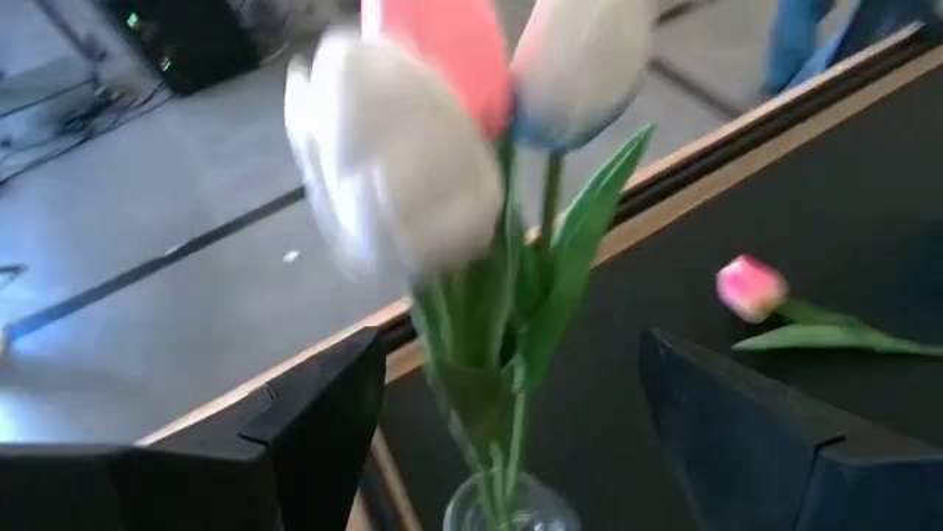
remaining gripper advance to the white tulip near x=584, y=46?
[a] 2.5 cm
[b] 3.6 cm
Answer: [a] 2.5 cm
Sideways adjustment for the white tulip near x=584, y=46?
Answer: Right: 1.5 cm.
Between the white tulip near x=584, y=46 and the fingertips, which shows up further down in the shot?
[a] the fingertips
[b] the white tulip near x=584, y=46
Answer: [a] the fingertips
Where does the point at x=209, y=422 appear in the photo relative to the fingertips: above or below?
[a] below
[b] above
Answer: [a] below
